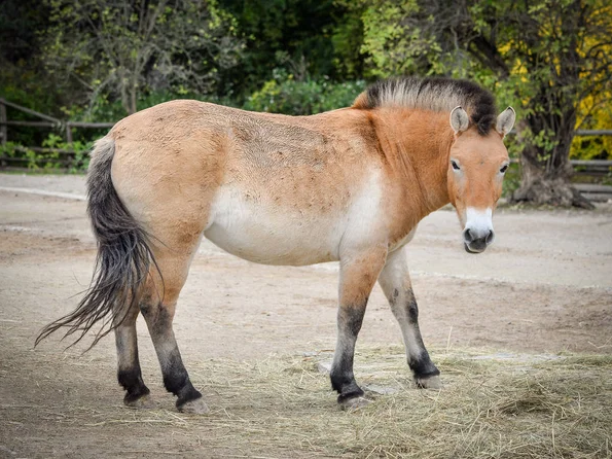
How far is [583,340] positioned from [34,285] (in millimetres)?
5278

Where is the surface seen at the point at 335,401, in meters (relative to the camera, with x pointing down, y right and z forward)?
(1.12, 0.19, 5.46)

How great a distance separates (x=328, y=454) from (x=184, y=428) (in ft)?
2.86

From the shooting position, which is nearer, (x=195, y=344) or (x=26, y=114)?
(x=195, y=344)

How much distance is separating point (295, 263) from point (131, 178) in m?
1.24

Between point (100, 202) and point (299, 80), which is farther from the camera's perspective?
point (299, 80)

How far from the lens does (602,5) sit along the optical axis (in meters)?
16.1

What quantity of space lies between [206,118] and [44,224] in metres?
8.30

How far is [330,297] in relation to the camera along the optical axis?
8.81 meters

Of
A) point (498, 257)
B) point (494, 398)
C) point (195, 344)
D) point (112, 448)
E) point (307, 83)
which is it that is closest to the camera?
point (112, 448)

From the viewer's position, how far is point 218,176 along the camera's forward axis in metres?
5.09

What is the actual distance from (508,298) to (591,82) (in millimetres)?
9470

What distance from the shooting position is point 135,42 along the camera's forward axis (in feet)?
77.0

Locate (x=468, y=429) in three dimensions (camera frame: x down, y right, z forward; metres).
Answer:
(1.11, 0.90, 4.65)

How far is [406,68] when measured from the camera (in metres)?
18.2

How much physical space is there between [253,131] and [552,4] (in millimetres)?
12667

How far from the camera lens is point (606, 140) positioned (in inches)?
801

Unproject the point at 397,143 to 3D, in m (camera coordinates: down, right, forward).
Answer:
(-0.58, 0.62, 5.69)

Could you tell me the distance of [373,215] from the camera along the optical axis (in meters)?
5.43

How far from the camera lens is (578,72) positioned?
56.0 ft

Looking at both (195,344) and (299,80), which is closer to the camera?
(195,344)

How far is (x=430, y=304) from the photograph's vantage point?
8.55 m

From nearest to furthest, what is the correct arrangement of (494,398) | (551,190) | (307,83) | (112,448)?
(112,448) → (494,398) → (551,190) → (307,83)
